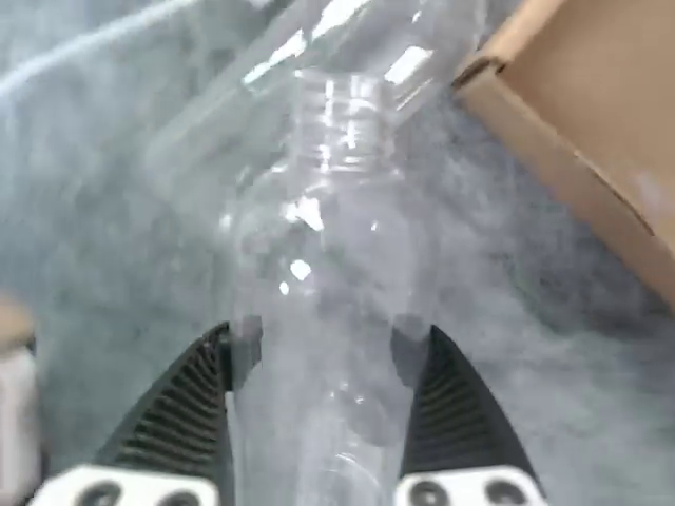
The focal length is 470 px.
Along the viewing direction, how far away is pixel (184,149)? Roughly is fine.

16 cm

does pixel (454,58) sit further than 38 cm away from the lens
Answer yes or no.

no

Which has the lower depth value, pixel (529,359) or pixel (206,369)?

pixel (206,369)

